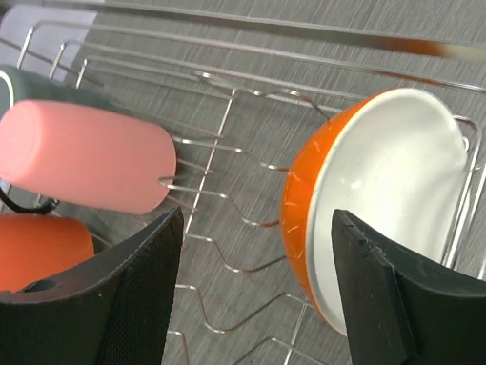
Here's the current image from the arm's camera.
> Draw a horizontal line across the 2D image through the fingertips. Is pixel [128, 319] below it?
Yes.
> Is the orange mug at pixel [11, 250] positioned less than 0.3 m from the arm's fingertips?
Yes.
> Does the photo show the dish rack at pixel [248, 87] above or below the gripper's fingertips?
Above.
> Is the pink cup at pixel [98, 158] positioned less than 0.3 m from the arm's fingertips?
Yes.
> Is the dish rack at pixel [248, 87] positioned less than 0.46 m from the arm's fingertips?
Yes.
